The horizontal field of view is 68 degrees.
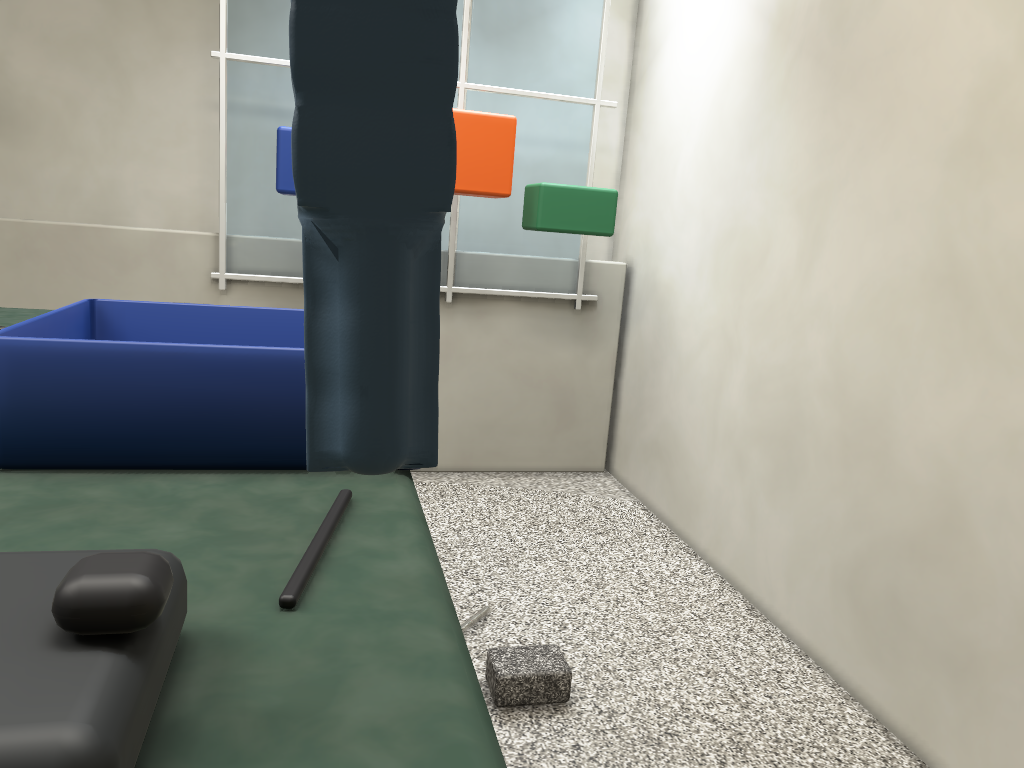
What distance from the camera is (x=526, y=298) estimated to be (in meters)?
3.06

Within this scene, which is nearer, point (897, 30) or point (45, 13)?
point (897, 30)

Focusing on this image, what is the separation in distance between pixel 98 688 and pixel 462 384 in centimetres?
274.7

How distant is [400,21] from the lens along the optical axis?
0.18 m

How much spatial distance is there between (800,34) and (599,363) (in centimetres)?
147.9

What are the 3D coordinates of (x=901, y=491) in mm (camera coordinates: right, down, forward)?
(842, 232, 1653)

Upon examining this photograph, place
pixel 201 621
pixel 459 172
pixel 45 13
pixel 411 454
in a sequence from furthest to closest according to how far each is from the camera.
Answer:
pixel 45 13, pixel 459 172, pixel 201 621, pixel 411 454

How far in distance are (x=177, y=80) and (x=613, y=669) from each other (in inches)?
99.77

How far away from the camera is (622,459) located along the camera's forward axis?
317.3 centimetres

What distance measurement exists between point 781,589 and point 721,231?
1.11 m

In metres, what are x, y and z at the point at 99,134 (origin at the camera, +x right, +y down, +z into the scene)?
(-1.511, -0.914, 2.800)

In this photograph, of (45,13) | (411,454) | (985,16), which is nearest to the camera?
(411,454)

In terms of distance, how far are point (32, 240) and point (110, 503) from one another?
7.868 ft

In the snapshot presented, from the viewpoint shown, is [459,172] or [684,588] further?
[459,172]

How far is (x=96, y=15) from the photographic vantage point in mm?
2719

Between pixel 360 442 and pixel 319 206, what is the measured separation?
6.1 centimetres

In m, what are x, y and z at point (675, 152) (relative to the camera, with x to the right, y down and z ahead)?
(0.593, -0.840, 2.773)

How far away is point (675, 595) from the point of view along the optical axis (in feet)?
7.28

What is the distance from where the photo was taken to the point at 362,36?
0.18 meters

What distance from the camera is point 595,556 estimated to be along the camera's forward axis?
2.44m

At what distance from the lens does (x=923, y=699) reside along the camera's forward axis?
1576 millimetres

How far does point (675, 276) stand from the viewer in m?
2.74

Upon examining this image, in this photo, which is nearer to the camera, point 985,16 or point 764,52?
point 985,16
